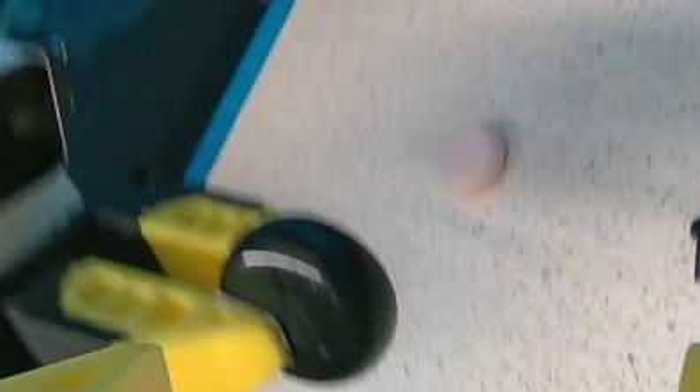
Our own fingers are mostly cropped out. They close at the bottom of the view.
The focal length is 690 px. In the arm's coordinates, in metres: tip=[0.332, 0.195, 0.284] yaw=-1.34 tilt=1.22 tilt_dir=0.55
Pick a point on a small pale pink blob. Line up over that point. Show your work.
Small pale pink blob: pixel (474, 156)
Going straight down, the gripper lands: below the image
Gap right in the image ≈ -0.161 m
Gap up in the image ≈ 0.233 m
Image right, in the arm's axes = (cos(yaw), sin(yaw)) = (cos(-1.34), sin(-1.34)) = (0.229, -0.973)
Image up, in the arm's axes = (-sin(yaw), cos(yaw)) = (0.973, 0.229)
Move = gap right · image right + gap up · image up = -0.161 · (0.229, -0.973) + 0.233 · (0.973, 0.229) = (0.190, 0.210) m
New position = tip + move = (0.332, 0.195) + (0.190, 0.210) = (0.522, 0.405) m
Length of the move = √(0.190² + 0.210²) = 0.283 m
Already lined up (within 0.02 m)? 0.283 ≥ 0.02, so no
